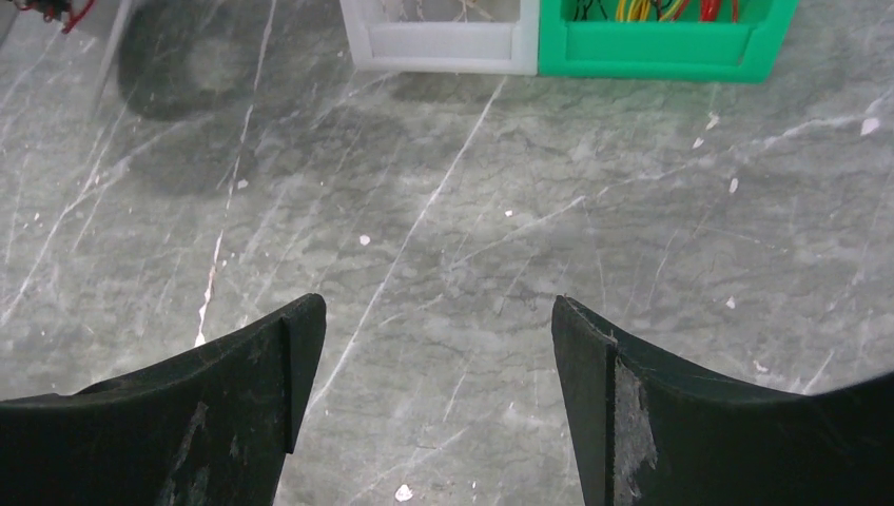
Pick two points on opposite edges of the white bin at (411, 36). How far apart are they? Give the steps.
True span: about 11.9 cm
Opposite edges: (348, 37), (538, 37)
Span in the image = 538 - 348 = 190 px
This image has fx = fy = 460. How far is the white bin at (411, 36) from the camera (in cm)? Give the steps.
Distance from the camera = focal length * true span / span in the image = 460 * 11.9 / 190 = 28.8 cm
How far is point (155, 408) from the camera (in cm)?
6.6
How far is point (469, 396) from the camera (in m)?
0.274
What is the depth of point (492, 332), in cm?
27.8
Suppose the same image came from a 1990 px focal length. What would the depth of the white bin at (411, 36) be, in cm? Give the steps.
Distance from the camera = focal length * true span / span in the image = 1990 * 11.9 / 190 = 124.6 cm
